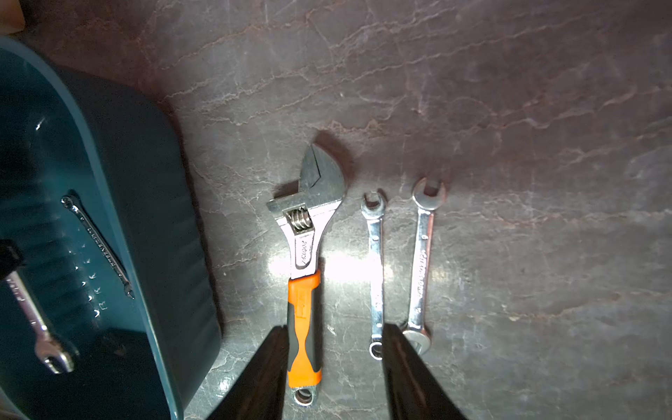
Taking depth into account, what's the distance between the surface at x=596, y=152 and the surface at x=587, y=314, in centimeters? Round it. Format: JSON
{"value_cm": 9}
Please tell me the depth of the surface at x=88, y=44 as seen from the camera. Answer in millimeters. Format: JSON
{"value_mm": 170}
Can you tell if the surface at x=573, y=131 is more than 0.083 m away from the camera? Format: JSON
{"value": true}
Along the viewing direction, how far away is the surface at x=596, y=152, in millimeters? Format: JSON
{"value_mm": 128}
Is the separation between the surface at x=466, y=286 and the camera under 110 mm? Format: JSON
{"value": false}
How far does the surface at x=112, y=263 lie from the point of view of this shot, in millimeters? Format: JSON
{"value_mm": 211}
